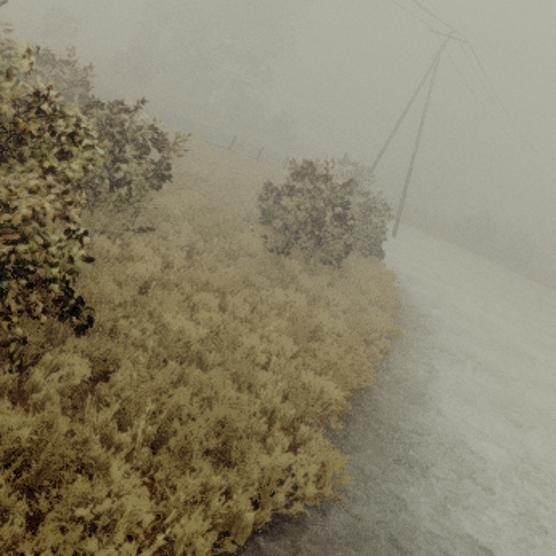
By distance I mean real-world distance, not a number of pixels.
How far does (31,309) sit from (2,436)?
1.50 meters

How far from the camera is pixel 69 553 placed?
401cm

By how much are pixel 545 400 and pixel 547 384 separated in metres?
1.97

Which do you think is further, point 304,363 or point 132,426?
point 304,363

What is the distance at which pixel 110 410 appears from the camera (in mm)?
5496

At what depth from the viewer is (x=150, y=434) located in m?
5.77

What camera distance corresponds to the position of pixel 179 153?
9671 millimetres

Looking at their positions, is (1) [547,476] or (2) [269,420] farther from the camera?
(1) [547,476]

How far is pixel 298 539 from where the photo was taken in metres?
5.82

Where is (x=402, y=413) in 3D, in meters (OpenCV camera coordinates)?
(2.24, 2.32, 9.61)

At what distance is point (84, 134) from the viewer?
5770 mm

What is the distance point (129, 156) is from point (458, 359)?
10147 millimetres

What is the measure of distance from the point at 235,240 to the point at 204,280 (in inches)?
117

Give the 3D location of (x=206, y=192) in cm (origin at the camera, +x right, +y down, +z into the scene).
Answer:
(-221, -277, 1593)

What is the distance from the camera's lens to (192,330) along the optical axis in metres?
7.36

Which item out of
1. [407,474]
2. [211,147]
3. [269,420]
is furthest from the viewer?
[211,147]

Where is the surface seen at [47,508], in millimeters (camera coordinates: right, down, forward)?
(-1812, 1762, 4528)

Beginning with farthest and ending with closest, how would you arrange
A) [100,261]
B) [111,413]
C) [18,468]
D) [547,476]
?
[547,476] → [100,261] → [111,413] → [18,468]

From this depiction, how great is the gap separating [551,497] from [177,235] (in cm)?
852

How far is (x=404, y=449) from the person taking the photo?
8541 millimetres

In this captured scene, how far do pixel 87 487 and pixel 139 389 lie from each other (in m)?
1.38

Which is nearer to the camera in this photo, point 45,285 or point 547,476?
point 45,285
